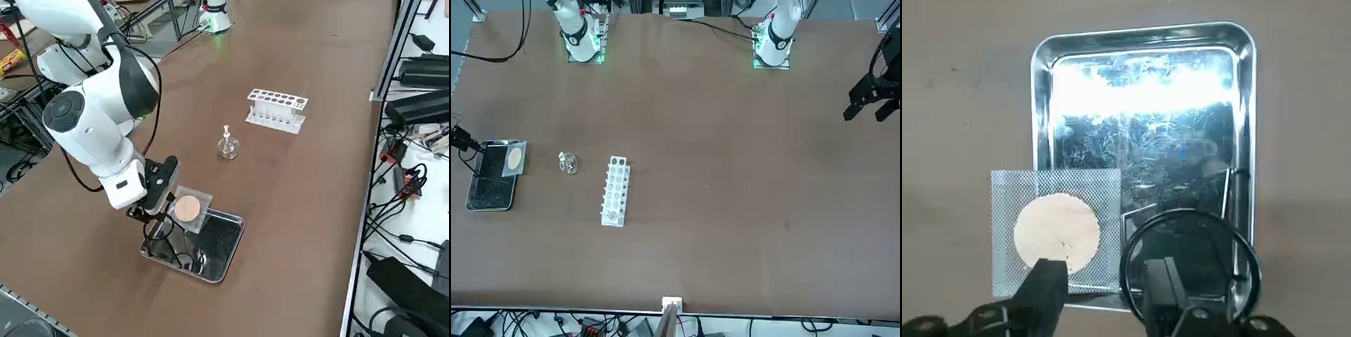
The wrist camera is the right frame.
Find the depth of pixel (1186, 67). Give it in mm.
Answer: Approximately 289 mm.
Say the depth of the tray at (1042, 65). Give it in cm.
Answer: Approximately 30.3 cm.
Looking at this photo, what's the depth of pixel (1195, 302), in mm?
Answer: Approximately 295 mm.
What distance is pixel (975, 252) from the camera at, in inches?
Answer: Approximately 13.7 in.
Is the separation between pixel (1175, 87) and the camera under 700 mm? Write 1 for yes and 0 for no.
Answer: 1
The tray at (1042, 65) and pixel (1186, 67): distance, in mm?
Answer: Approximately 138 mm.
